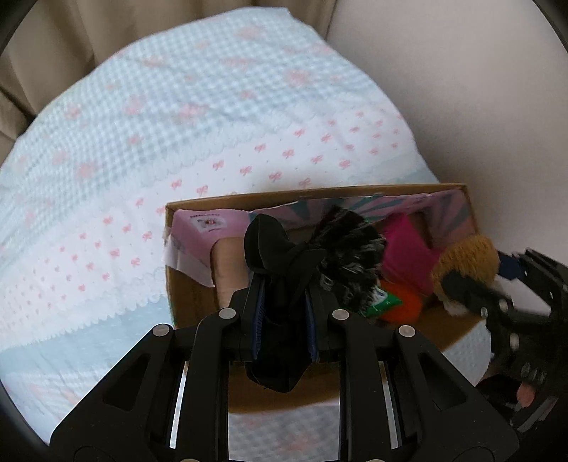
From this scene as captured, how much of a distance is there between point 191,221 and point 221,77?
295mm

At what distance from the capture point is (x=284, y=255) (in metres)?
0.111

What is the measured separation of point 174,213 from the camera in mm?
156

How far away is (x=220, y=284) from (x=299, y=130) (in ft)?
0.768

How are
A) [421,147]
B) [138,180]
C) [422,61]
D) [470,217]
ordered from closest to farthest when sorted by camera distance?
[470,217] < [138,180] < [422,61] < [421,147]

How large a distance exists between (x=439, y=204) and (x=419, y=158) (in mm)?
128

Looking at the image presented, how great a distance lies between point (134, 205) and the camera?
25.0 cm

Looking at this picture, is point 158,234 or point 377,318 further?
point 158,234

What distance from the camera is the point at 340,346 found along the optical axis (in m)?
0.065

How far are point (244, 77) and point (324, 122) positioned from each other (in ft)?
0.536

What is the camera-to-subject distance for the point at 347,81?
344 mm

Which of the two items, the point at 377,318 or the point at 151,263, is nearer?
the point at 377,318

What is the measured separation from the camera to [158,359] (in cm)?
5.1

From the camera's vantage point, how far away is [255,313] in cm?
8.0

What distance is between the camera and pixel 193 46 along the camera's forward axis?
30.2cm

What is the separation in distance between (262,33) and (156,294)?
515mm

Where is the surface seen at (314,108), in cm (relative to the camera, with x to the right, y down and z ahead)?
(5.1, -17.9, 31.4)

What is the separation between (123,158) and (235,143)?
0.185 metres

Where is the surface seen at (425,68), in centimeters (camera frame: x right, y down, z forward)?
(32.3, -34.4, 32.3)

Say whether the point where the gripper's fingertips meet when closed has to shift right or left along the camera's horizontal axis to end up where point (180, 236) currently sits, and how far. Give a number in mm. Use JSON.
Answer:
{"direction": "left", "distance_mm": 78}

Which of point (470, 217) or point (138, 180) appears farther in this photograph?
point (138, 180)

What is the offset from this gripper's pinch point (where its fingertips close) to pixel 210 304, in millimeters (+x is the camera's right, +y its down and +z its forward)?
(-70, 47, 62)

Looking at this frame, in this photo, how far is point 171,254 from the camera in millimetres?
142

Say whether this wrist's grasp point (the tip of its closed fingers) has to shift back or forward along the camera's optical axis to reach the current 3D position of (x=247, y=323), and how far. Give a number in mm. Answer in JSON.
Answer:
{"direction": "back", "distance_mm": 56}

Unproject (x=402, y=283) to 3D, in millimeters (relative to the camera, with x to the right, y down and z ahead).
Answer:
(130, 68, 205)

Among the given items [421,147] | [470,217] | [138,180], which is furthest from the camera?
[421,147]

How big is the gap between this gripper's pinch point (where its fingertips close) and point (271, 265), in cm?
2.8
